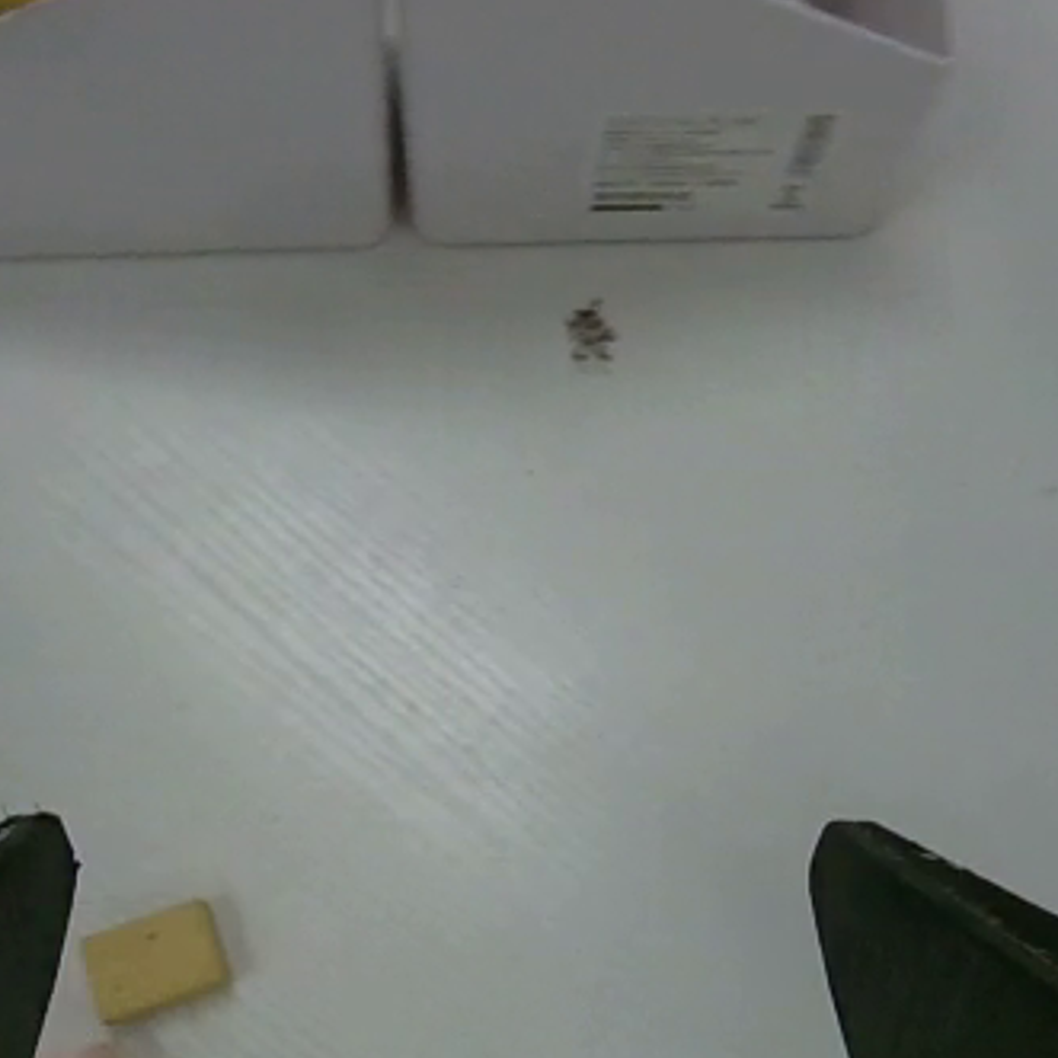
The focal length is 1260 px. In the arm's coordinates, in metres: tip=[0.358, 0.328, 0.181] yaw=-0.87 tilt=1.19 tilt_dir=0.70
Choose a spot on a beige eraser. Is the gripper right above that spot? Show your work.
Beige eraser: at (148, 963)
Where the gripper would land: (442, 987)
Gap right in the picture ≈ -0.071 m
Gap up in the picture ≈ 0.005 m
Picture right, in the arm's axes = (cos(yaw), sin(yaw)) = (cos(-0.87), sin(-0.87)) = (0.645, -0.764)
Picture up, in the arm's axes = (-sin(yaw), cos(yaw)) = (0.764, 0.645)
Move = gap right × picture right + gap up × picture up = -0.071 × (0.645, -0.764) + 0.005 × (0.764, 0.645) = (-0.042, 0.057) m
New position = tip + move = (0.358, 0.328) + (-0.042, 0.057) = (0.316, 0.385) m
Distance to move = √((-0.042)² + 0.057²) = 0.071 m
Lined up (within 0.02 m)? 0.071 ≥ 0.02, so no
